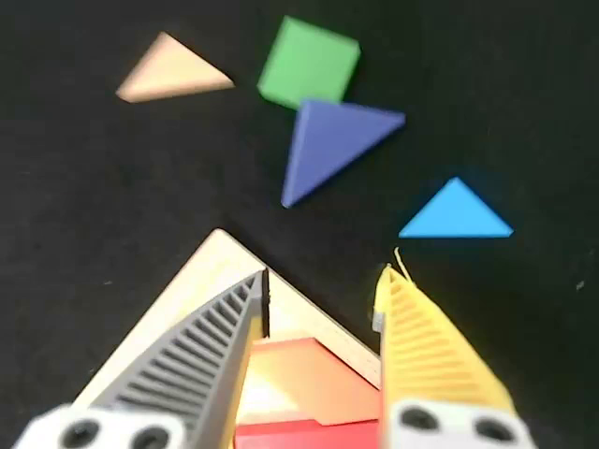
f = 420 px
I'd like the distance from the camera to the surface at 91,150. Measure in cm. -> 18.4
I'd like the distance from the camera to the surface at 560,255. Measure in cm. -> 17.6
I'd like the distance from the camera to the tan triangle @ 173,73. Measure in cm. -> 18.3
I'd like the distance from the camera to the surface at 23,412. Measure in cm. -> 18.1
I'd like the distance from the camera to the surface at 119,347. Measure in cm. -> 17.9
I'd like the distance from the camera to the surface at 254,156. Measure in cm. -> 18.1
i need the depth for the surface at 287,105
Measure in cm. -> 17.9
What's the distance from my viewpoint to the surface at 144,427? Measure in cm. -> 7.1
